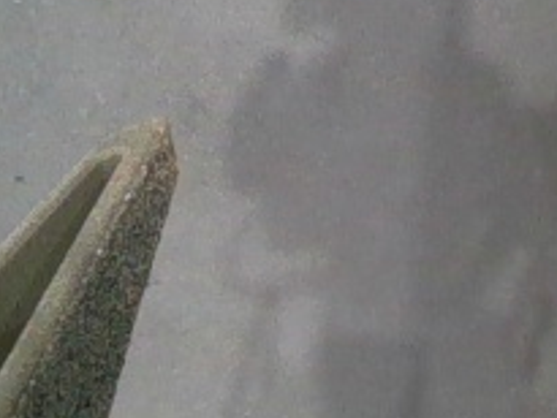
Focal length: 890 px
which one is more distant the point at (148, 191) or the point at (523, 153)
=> point at (523, 153)
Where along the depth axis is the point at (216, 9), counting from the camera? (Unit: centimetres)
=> 30.2
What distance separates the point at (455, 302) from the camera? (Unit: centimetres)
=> 32.8
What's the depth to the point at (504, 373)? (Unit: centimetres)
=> 33.5
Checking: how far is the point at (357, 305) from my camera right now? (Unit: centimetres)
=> 33.1
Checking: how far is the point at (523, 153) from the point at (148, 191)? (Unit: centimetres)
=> 21.6
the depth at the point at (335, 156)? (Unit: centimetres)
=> 31.4
